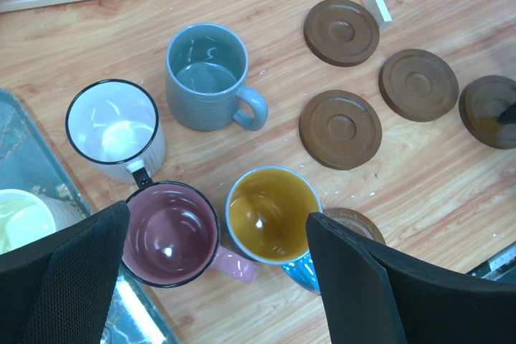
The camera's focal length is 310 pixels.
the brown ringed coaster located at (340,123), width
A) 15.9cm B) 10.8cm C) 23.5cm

B

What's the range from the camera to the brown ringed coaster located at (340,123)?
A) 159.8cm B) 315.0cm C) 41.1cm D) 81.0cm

C

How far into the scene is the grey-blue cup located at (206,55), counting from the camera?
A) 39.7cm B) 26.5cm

A

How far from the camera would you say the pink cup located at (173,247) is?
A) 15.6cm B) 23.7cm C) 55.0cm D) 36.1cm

D

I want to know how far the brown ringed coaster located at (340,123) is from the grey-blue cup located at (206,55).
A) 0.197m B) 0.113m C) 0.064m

A

